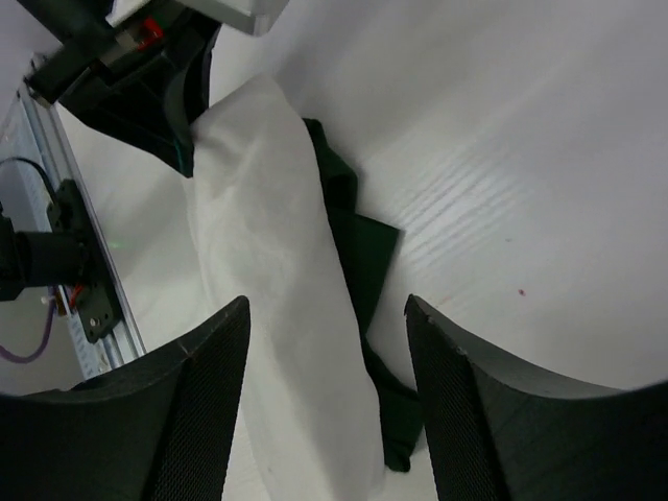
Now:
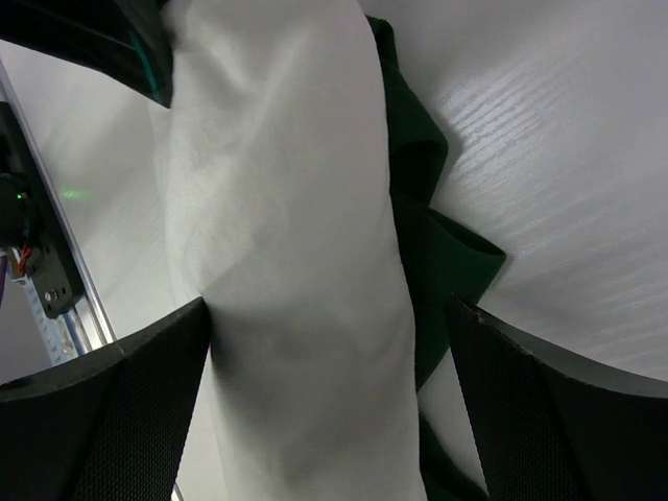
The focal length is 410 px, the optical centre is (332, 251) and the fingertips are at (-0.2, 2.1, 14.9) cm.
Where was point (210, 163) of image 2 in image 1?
[221, 192]
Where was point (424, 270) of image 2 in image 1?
[351, 246]
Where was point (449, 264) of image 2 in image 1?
[364, 239]
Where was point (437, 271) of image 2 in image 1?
[359, 245]
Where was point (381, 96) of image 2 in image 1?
[312, 153]
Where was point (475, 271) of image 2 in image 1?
[382, 240]
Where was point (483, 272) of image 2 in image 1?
[388, 240]
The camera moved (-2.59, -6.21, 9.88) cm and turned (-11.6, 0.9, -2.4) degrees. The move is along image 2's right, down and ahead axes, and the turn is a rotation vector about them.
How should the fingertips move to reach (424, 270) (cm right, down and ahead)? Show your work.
Match in image 1: (351, 246)
Lens distortion: small
Without the rotation = (351, 246) rotated by (11.6, -0.9, 2.4) degrees = (347, 162)
Disparity in y = 162 − 270 = -108 px
Pixels from centre = 162 − 251 = -89 px
Depth = (focal length × move down − pixels from centre × move ahead) / disparity = (410 × (-6.21) − (-89) × 9.88) / (-108) = (-2546.1 − (-879.32)) / (-108) = -1666.78 / (-108) = 15.4 cm
Right of the camera = (x − centre x) × depth / focal length = (424 − 332) × 15.4 / 410 = 3.5 cm
Down from the camera = (y − centre y) × depth / focal length = (270 − 251) × 15.4 / 410 = 0.7 cm
From the fingertips = (right, down, depth) − fingertips = (3.5, 0.7, 15.4) − (-0.2, 2.1, 14.9) = (3.7, -1.4, 0.5) cm
Between the fingers? maybe
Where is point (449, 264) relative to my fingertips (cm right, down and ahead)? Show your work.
Match in image 1: (364, 239)
Lens distortion: small
Without the rotation = (364, 239) rotated by (11.6, -0.9, 2.4) degrees = (361, 156)
Disparity in y = 156 − 264 = -108 px
Pixels from centre = 156 − 251 = -95 px
Depth = (focal length × move down − pixels from centre × move ahead) / disparity = (410 × (-6.21) − (-95) × 9.88) / (-108) = (-2546.1 − (-938.6)) / (-108) = -1607.5 / (-108) = 14.9 cm
Right of the camera = (x − centre x) × depth / focal length = (449 − 332) × 14.9 / 410 = 4.3 cm
Down from the camera = (y − centre y) × depth / focal length = (264 − 251) × 14.9 / 410 = 0.5 cm
From the fingertips = (right, down, depth) − fingertips = (4.3, 0.5, 14.9) − (-0.2, 2.1, 14.9) = (4.5, -1.6, 0.0) cm
Between the fingers? maybe
